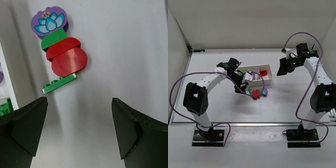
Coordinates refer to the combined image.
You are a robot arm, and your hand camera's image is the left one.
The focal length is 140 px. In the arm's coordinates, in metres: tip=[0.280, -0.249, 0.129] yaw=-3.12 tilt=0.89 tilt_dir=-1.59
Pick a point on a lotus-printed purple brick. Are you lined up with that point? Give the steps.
Lotus-printed purple brick: pixel (49, 21)
Spot straight below the gripper: (78, 94)
Gap right in the image ≈ -0.048 m
Gap up in the image ≈ 0.123 m
Image right, in the arm's axes = (cos(yaw), sin(yaw)) = (cos(-3.12), sin(-3.12)) = (-1.000, -0.022)
Image up, in the arm's axes = (-sin(yaw), cos(yaw)) = (0.022, -1.000)
Move = gap right · image right + gap up · image up = -0.048 · (-1.000, -0.022) + 0.123 · (0.022, -1.000) = (0.051, -0.122) m
New position = tip + move = (0.280, -0.249) + (0.051, -0.122) = (0.331, -0.371) m
Length of the move = √(0.051² + (-0.122)²) = 0.132 m
Lined up (within 0.02 m)? 0.132 ≥ 0.02, so no
